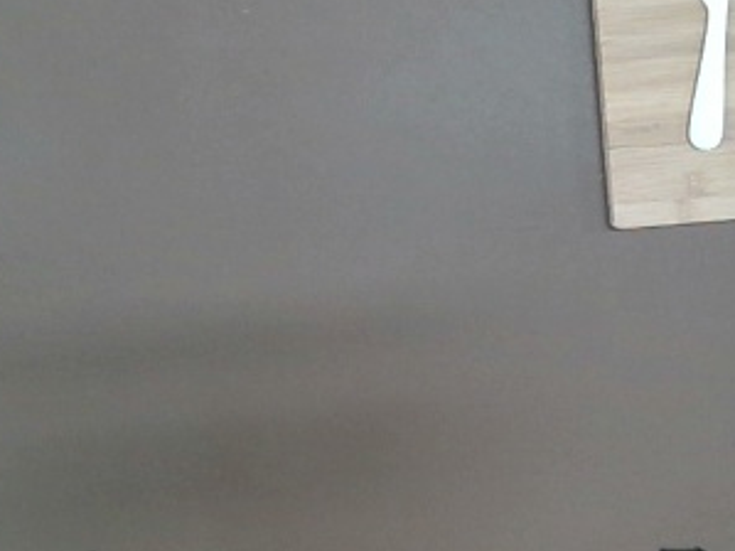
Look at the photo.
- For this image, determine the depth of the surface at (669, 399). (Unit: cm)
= 66.6
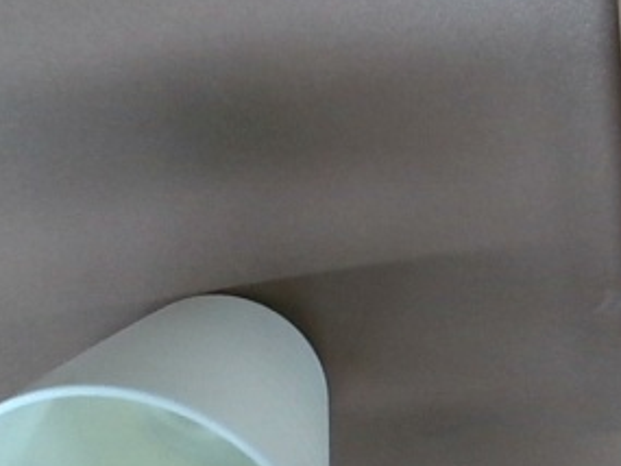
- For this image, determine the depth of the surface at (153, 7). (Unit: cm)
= 21.0
